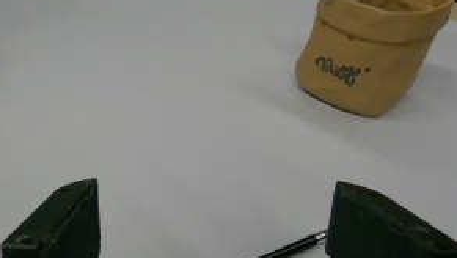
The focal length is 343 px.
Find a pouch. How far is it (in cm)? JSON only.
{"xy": [371, 51], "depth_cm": 21.4}
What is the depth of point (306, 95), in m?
0.27
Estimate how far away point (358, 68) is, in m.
0.23
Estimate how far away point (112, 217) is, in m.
0.21
